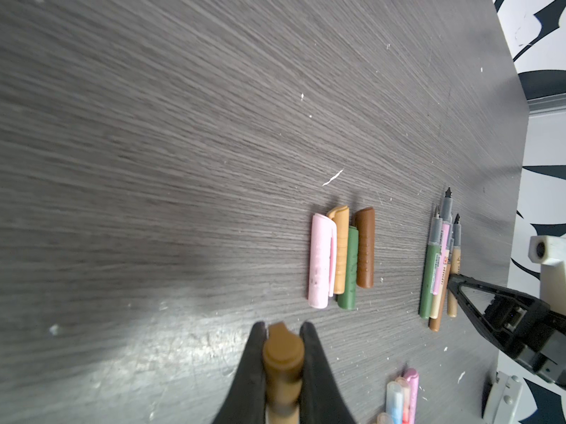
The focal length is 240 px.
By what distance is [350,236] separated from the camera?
0.17m

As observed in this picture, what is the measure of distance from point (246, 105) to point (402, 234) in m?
0.20

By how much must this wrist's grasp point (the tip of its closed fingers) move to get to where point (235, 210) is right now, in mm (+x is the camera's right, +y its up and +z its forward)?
(-24, 48, 32)

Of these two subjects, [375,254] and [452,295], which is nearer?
[375,254]

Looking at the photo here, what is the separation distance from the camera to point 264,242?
142mm

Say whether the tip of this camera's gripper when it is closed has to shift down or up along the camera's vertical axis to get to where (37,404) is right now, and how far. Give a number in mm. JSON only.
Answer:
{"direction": "down", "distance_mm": 18}

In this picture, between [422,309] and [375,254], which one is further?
[422,309]

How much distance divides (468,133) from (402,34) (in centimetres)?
20.8

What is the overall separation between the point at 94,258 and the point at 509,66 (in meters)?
0.69

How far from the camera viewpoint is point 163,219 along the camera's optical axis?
0.11m

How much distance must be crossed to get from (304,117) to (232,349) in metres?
0.14

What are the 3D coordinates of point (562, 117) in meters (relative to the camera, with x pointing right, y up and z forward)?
(0.702, 0.223, 0.592)

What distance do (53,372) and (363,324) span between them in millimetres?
204

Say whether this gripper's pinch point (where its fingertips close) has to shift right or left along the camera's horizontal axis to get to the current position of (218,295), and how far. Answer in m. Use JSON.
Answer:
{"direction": "left", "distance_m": 0.033}

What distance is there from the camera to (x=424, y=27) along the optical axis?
23.6 centimetres

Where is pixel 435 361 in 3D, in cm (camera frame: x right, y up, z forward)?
(20.6, -18.8, 33.0)

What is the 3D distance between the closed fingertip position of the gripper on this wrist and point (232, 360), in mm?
58

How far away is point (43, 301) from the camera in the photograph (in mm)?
86

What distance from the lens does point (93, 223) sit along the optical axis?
0.09m

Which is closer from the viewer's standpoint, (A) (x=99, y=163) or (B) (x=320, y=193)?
(A) (x=99, y=163)

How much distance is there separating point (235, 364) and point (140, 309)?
0.209ft

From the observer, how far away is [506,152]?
480mm

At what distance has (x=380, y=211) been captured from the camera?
0.22 metres

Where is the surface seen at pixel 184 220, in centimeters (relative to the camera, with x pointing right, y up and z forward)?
(-4.7, -0.4, 11.3)

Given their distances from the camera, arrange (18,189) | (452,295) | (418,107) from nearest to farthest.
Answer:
(18,189) → (418,107) → (452,295)

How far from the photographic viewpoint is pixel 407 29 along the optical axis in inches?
8.57

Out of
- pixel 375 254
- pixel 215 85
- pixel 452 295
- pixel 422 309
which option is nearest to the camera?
pixel 215 85
